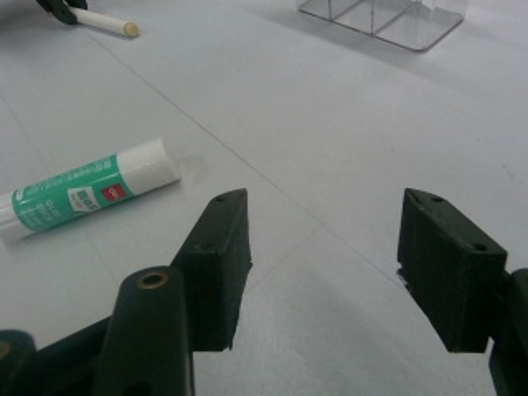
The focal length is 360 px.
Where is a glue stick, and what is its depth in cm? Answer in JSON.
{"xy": [35, 208], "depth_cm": 18.3}
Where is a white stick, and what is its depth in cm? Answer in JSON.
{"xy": [93, 20], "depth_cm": 34.0}
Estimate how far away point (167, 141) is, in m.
0.23
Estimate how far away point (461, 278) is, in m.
0.07
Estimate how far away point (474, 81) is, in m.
0.22
